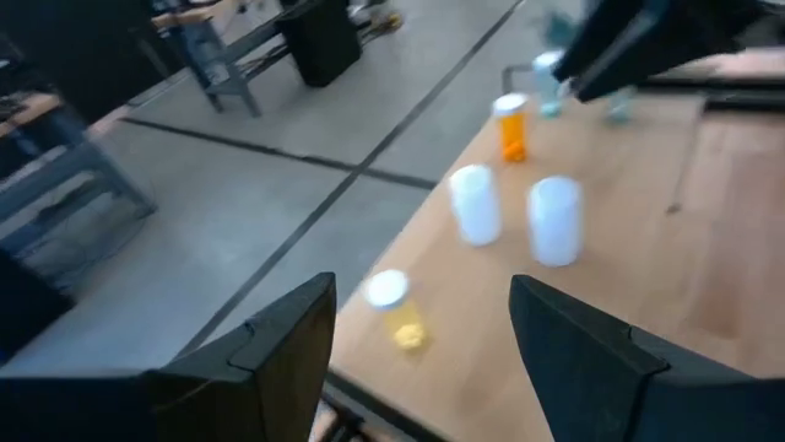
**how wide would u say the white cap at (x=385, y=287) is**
about 2.7 cm

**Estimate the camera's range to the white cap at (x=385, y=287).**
about 24.9 cm

